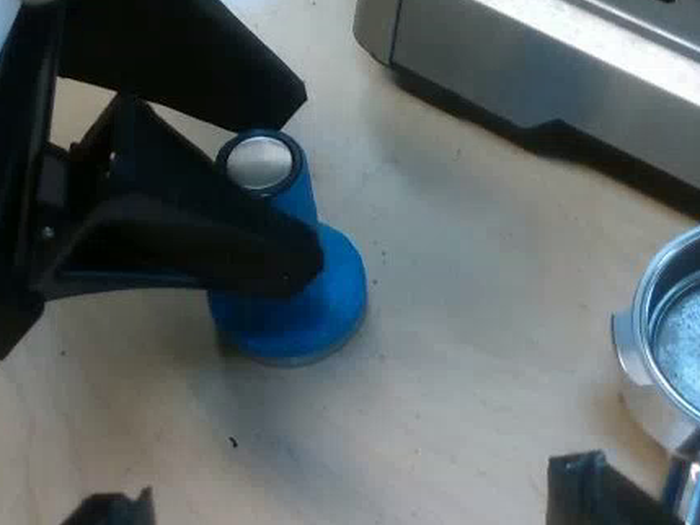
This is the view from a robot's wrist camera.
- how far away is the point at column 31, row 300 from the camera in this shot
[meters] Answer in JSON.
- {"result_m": 0.201}
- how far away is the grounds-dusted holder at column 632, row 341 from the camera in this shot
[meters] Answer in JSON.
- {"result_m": 0.240}
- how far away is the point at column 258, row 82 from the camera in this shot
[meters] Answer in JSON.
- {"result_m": 0.295}
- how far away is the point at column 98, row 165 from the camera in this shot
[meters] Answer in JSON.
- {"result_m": 0.213}
